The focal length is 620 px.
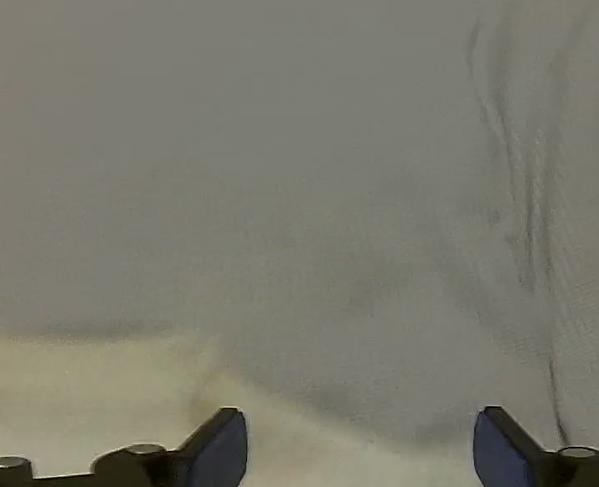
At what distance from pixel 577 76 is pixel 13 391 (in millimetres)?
281

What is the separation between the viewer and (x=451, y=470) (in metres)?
0.170

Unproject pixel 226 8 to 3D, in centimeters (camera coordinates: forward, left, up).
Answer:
(41.5, 5.4, 16.6)

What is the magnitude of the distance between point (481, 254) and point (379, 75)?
0.433 ft

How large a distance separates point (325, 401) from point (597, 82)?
0.609 feet

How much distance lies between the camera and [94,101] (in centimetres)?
36.5

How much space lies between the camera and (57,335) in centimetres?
24.2

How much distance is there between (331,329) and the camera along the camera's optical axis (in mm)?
217

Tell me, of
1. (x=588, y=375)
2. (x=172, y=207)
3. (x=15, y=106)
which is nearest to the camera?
(x=588, y=375)

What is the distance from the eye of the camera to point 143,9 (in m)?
0.453

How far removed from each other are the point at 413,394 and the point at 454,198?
8.7cm

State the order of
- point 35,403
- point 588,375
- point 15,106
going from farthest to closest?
point 15,106, point 35,403, point 588,375

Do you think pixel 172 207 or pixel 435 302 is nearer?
pixel 435 302

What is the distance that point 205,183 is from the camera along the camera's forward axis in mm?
286

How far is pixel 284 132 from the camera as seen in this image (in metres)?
0.297

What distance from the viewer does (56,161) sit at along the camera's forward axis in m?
0.329

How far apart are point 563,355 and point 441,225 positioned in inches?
2.92

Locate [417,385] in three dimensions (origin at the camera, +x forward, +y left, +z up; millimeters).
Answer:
(193, -38, -46)

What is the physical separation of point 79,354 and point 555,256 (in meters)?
0.184

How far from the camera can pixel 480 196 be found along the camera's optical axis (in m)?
0.236

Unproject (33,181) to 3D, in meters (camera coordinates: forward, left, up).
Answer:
(0.321, 0.149, 0.036)

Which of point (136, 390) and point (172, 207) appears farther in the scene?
point (172, 207)

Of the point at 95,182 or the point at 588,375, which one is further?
the point at 95,182
